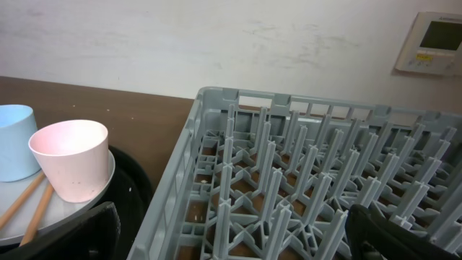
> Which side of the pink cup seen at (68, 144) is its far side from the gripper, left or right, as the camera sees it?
left
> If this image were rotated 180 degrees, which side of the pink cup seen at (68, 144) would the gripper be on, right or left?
left
